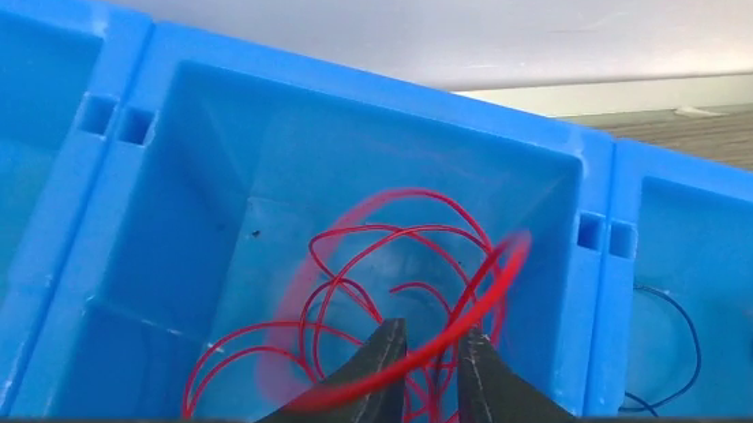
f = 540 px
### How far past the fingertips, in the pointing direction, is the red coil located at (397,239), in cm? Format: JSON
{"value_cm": 10.3}

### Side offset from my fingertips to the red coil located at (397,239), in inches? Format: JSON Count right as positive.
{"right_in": -0.7}

